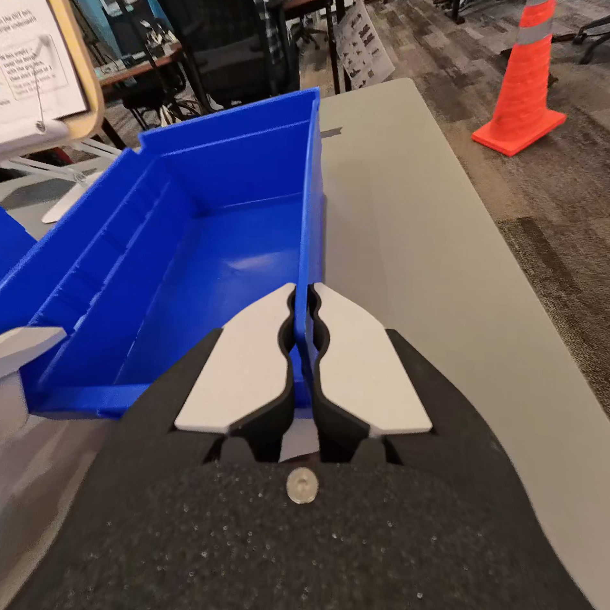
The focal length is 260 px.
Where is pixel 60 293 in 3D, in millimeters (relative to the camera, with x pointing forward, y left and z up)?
(199, 186, 9)

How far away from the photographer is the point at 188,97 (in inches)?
94.55

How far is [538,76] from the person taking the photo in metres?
1.18

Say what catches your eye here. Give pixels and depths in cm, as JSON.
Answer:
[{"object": "orange cone", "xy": [525, 83], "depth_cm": 119.6}]

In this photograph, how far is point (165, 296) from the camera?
0.919 feet

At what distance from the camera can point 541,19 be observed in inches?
40.78

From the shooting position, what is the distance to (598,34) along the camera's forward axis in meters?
1.88

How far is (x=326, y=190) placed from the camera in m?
0.33

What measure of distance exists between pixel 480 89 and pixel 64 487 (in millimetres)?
2792

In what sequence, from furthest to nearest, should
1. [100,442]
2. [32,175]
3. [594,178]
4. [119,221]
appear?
[594,178] > [32,175] > [119,221] > [100,442]

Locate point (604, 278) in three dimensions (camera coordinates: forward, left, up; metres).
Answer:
(0.893, -1.038, 0.090)

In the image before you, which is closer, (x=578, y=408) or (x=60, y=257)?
(x=578, y=408)

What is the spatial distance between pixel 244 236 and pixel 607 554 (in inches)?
13.55

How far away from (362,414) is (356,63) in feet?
8.10

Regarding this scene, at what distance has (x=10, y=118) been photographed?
33.5 cm

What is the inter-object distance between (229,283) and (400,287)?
0.17 m

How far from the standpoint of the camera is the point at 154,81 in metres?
2.01

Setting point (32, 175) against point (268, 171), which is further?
point (32, 175)
